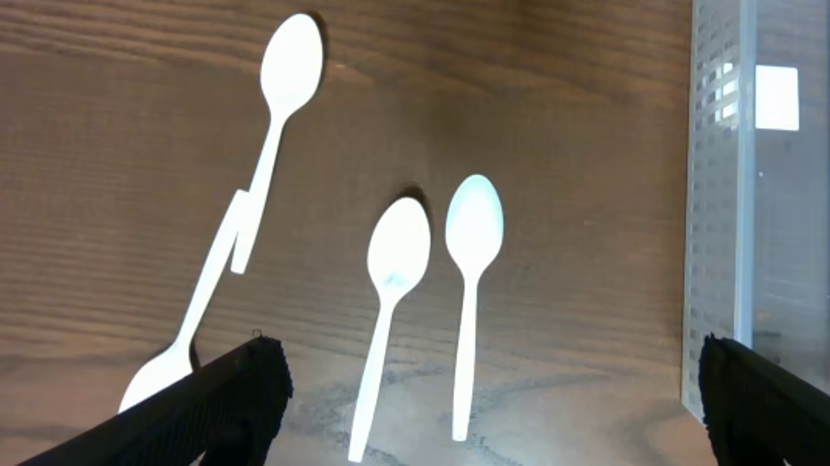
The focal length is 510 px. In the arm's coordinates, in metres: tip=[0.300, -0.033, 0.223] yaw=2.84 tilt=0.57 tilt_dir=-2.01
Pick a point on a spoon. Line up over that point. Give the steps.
Spoon: pixel (400, 239)
Spot straight below the gripper: (454, 278)
Offset right in the image ≈ -0.034 m
Offset up in the image ≈ 0.025 m
Image right, in the arm's axes = (cos(yaw), sin(yaw)) = (cos(2.84), sin(2.84)) = (-0.955, 0.297)
Image up, in the arm's axes = (-sin(yaw), cos(yaw)) = (-0.297, -0.955)
Move = offset right × image right + offset up × image up = -0.034 × (-0.955, 0.297) + 0.025 × (-0.297, -0.955) = (0.025, -0.034) m
New position = tip + move = (0.300, -0.033) + (0.025, -0.034) = (0.325, -0.067) m
Length of the move = √(0.025² + (-0.034)²) = 0.042 m
Lined up already (within 0.02 m)? 0.042 ≥ 0.02, so no
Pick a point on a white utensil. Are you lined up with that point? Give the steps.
White utensil: pixel (293, 53)
Spot straight below the gripper: (454, 278)
Offset right in the image ≈ -0.105 m
Offset up in the image ≈ 0.143 m
Image right, in the arm's axes = (cos(yaw), sin(yaw)) = (cos(2.84), sin(2.84)) = (-0.955, 0.297)
Image up, in the arm's axes = (-sin(yaw), cos(yaw)) = (-0.297, -0.955)
Move = offset right × image right + offset up × image up = -0.105 × (-0.955, 0.297) + 0.143 × (-0.297, -0.955) = (0.058, -0.168) m
New position = tip + move = (0.300, -0.033) + (0.058, -0.168) = (0.358, -0.201) m
Length of the move = √(0.058² + (-0.168)²) = 0.178 m
Lined up (within 0.02 m)? 0.178 ≥ 0.02, so no
